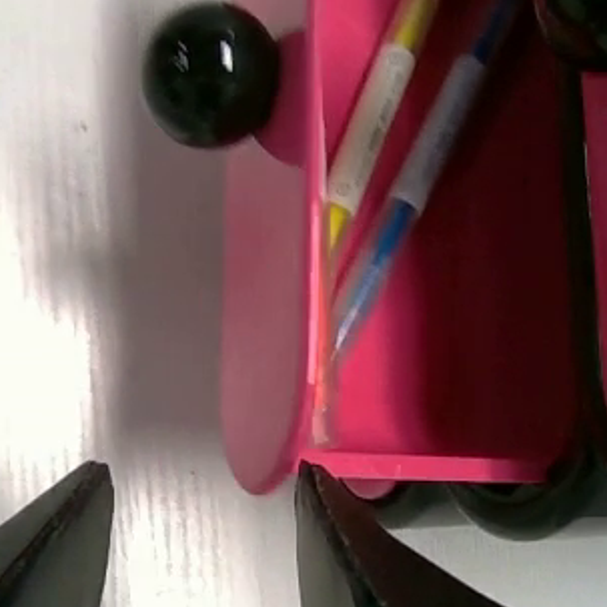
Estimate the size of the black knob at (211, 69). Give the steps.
Real size ≈ 2.9 cm
Endpoints: (211, 3), (211, 147)
Size in pixels = 147 - 3 = 144 px
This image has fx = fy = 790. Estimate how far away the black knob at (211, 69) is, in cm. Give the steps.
Depth = focal length * real size / size in pixels = 790 * 2.9 / 144 = 15.9 cm
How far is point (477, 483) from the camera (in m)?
0.187
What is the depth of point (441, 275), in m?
0.205
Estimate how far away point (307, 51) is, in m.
0.155
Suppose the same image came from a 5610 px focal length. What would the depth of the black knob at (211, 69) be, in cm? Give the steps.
Depth = focal length * real size / size in pixels = 5610 * 2.9 / 144 = 113.0 cm
